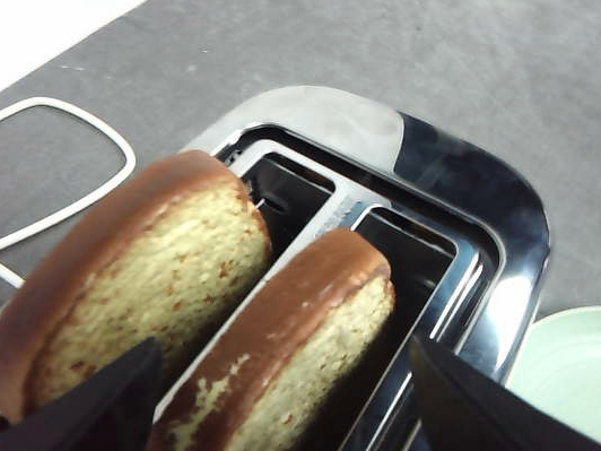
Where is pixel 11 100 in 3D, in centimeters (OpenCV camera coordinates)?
(-29.1, -12.7, 51.4)

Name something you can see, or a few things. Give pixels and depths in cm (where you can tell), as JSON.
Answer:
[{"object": "bread", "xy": [279, 389], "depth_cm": 12.6}, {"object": "white cable", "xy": [51, 222]}]

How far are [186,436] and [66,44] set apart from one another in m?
0.563

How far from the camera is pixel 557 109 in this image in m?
0.511

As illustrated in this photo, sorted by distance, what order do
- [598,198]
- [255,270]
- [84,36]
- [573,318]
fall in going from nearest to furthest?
[255,270] < [573,318] < [598,198] < [84,36]

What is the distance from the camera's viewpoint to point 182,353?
187 mm

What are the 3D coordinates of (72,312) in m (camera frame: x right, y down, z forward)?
(-0.060, 0.023, 0.135)

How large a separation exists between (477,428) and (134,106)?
0.490 metres

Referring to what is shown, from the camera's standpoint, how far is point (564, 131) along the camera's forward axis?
1.615ft

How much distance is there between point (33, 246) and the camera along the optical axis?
409mm

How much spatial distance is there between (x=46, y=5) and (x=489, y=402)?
58.5 cm

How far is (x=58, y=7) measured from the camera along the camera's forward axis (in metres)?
0.536

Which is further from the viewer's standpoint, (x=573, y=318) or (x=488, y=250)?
(x=573, y=318)

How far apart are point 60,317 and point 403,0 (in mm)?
600

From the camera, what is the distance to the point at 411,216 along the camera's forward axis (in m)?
0.201

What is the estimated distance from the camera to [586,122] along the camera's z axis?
498mm

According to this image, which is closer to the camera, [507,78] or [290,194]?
[290,194]

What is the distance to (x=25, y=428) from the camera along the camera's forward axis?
81 mm
